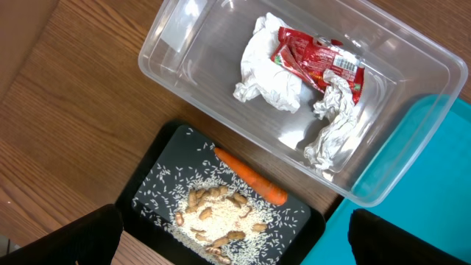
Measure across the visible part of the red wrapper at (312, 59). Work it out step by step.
Real span ≈ 12.4 cm
Opposite edges: (276, 48), (364, 77)
Apparent span = √((364 − 276)² + (77 − 48)²) = 93 px
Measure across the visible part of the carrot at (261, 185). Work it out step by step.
Real span ≈ 11.8 cm
Opposite edges: (218, 157), (285, 202)
Apparent span = √((285 − 218)² + (202 − 157)²) = 81 px
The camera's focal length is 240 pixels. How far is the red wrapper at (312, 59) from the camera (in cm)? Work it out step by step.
Distance from the camera = focal length × real span / apparent span = 240 × 12.4 / 93 = 32.0 cm
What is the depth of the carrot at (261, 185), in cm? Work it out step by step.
Distance from the camera = focal length × real span / apparent span = 240 × 11.8 / 81 = 35.0 cm
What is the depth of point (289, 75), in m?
0.328
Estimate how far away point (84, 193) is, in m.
0.390
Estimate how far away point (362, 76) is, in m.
0.318
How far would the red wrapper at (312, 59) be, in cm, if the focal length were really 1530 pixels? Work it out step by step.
Distance from the camera = focal length × real span / apparent span = 1530 × 12.4 / 93 = 204.0 cm
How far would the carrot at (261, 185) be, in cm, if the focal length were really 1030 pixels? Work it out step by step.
Distance from the camera = focal length × real span / apparent span = 1030 × 11.8 / 81 = 150.0 cm
